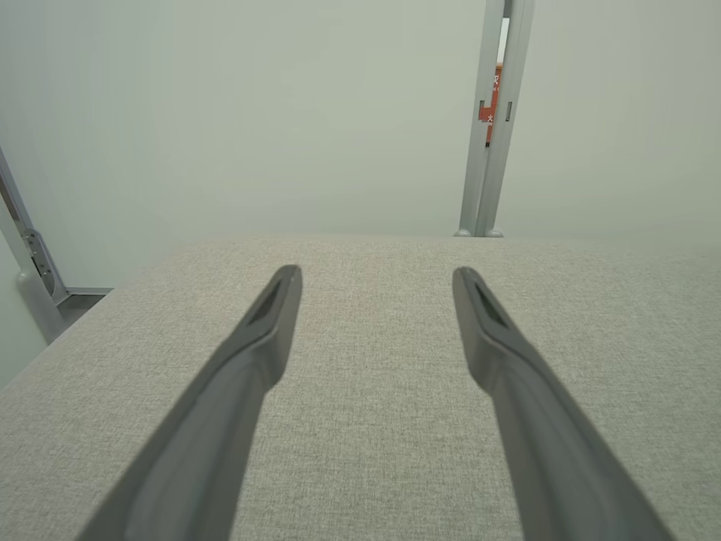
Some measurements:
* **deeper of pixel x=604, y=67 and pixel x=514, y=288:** pixel x=604, y=67
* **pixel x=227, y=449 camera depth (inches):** 2.5
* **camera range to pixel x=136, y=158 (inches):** 29.3
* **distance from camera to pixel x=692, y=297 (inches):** 13.2
